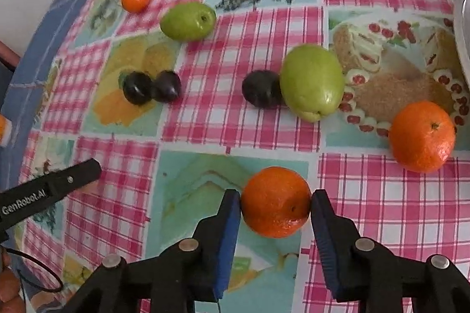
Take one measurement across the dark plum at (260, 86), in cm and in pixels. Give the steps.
True size ~ 2.6 cm
Endpoints: (258, 70), (265, 109)
Apparent size = sqrt((265 - 258)**2 + (109 - 70)**2) = 40 px
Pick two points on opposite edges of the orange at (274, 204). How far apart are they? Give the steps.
True size ~ 3.6 cm
Endpoints: (271, 238), (279, 166)
Apparent size = sqrt((279 - 271)**2 + (238 - 166)**2) = 72 px
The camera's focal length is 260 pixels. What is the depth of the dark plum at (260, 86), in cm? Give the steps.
Depth = focal length * true size / apparent size = 260 * 2.6 / 40 = 16.9 cm
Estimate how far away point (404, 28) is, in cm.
17.1
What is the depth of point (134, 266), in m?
0.066
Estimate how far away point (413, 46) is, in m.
0.165
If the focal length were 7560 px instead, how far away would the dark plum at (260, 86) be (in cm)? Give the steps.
Depth = focal length * true size / apparent size = 7560 * 2.6 / 40 = 491.4 cm
